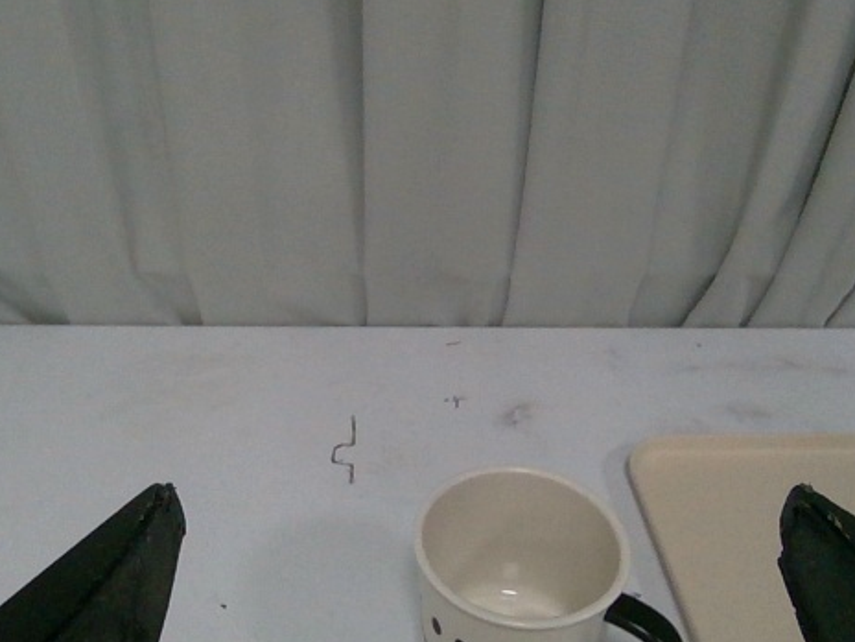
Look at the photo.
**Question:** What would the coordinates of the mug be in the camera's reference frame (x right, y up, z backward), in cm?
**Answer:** (6.4, -11.6, -38.9)

